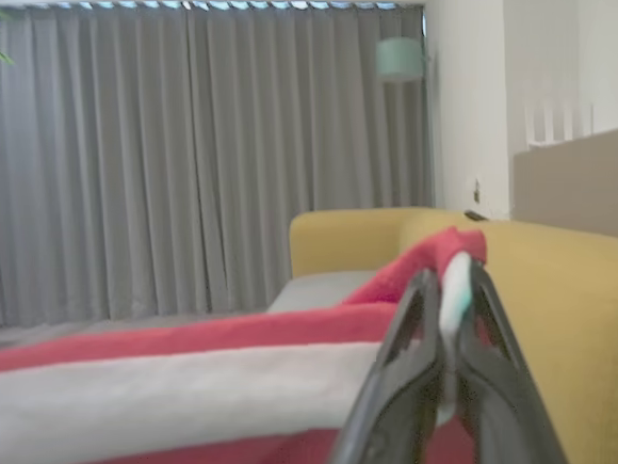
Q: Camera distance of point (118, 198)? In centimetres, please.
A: The camera is 375.1 cm from point (118, 198).
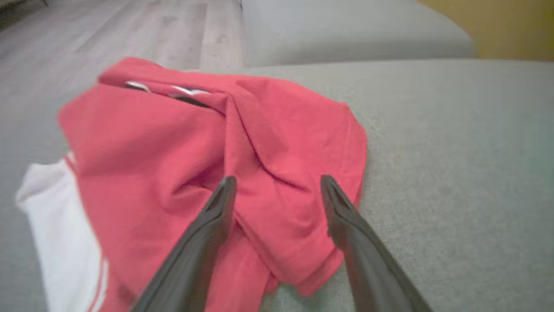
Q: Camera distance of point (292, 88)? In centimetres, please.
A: The camera is 18.2 cm from point (292, 88).
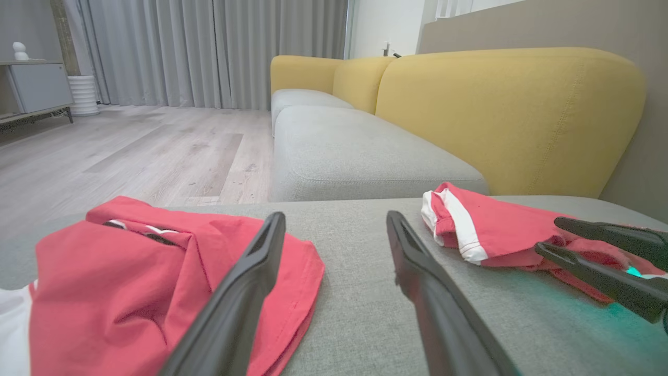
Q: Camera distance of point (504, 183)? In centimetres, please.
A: The camera is 70.5 cm from point (504, 183).
